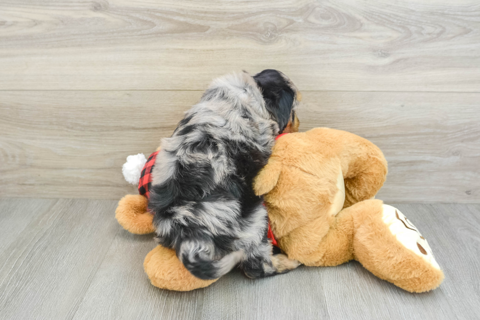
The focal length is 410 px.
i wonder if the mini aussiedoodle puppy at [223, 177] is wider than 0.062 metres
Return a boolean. True
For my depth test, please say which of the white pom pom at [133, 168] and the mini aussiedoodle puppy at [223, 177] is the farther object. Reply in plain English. Looking at the white pom pom at [133, 168] and the mini aussiedoodle puppy at [223, 177], the one further back is the white pom pom.
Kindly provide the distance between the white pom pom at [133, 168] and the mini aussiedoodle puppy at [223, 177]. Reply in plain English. The distance separating the white pom pom at [133, 168] and the mini aussiedoodle puppy at [223, 177] is roughly 0.212 metres.
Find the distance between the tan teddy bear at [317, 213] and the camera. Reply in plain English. The estimated depth of the tan teddy bear at [317, 213] from the camera is 0.497 metres.
